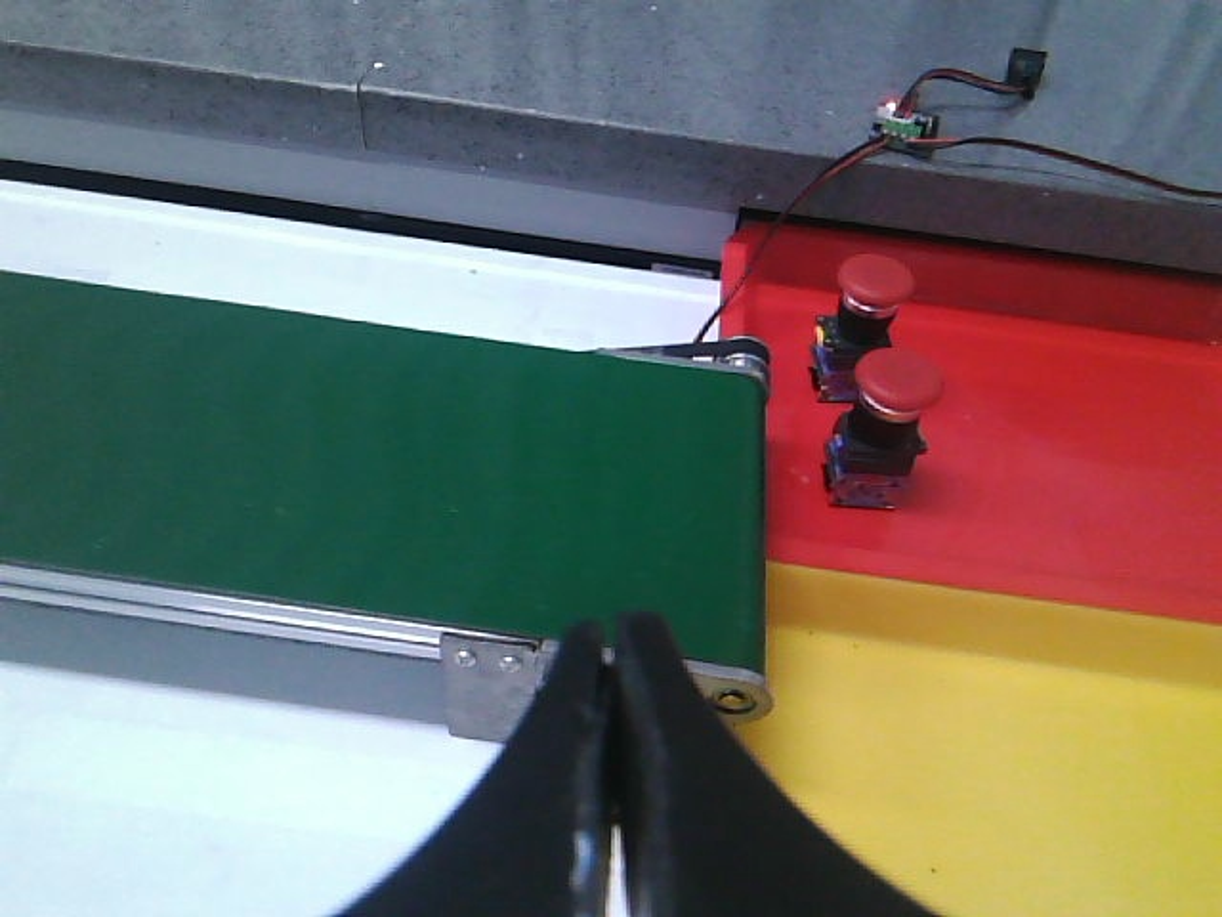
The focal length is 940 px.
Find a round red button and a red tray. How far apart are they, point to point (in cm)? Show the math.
Round red button: at (871, 277), depth ≈ 46.5 cm
Red tray: at (1066, 482), depth ≈ 48.2 cm
Offset in the image plane ≈ 14.5 cm
Depth offset = 48.2 − 46.5 = 1.7 cm
Total distance = √(offset in the image plane² + depth offset²) = √(14.5² + 1.7²) = 14.6 cm
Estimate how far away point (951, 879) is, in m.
0.340
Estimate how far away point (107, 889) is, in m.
0.321
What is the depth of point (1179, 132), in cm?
55.5
